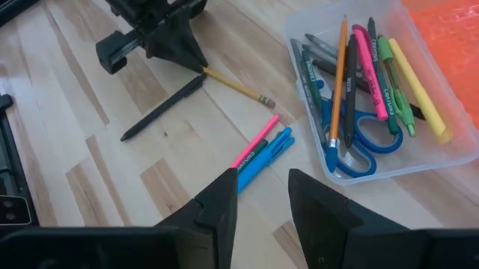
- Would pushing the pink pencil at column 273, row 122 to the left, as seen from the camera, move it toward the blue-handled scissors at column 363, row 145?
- no
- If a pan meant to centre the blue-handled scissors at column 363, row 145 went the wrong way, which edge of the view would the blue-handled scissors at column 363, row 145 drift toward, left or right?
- right
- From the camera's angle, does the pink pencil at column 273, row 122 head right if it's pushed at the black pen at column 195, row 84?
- no
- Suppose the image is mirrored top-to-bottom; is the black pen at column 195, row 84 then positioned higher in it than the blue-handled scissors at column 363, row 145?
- no
